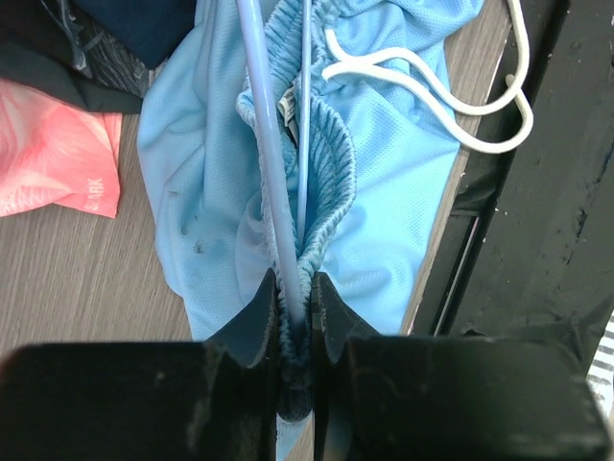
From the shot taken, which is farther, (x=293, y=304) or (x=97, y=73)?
(x=97, y=73)

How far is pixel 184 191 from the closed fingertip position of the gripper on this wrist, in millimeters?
98

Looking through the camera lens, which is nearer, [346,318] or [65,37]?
[346,318]

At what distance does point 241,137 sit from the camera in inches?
8.43

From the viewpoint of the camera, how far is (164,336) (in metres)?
0.27

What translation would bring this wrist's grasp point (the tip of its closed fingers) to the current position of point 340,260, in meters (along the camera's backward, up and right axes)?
(-0.075, 0.002, 0.023)

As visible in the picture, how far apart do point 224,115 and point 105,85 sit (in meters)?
0.09

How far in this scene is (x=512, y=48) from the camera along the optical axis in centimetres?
25.3

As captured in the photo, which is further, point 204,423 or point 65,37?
point 65,37

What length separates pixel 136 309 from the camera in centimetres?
26.5

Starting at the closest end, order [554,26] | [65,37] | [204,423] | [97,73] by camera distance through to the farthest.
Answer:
1. [204,423]
2. [65,37]
3. [97,73]
4. [554,26]

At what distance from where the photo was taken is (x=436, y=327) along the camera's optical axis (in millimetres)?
269

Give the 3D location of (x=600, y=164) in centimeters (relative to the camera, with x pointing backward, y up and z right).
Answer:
(-25.1, 4.6, 19.7)

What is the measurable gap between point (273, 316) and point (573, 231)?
247 millimetres

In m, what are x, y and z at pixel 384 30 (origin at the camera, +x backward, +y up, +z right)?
(-0.215, 0.116, 0.044)

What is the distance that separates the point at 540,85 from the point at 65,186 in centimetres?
31.4

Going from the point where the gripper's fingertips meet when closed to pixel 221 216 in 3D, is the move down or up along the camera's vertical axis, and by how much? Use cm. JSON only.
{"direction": "up", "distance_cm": 2.7}

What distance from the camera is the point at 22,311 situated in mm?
266

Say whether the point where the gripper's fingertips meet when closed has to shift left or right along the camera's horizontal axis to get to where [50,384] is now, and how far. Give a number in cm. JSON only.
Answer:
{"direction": "left", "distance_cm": 1.8}

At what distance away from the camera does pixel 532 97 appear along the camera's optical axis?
25.3cm

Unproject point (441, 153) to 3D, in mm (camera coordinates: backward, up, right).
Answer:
(-241, 51, 86)

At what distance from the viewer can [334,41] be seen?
19.6cm

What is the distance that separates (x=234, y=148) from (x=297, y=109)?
53mm

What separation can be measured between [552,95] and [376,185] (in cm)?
13.8

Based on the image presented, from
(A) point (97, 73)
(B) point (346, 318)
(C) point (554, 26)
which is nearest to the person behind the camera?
(B) point (346, 318)

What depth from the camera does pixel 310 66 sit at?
0.604 feet

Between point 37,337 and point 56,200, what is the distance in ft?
0.36
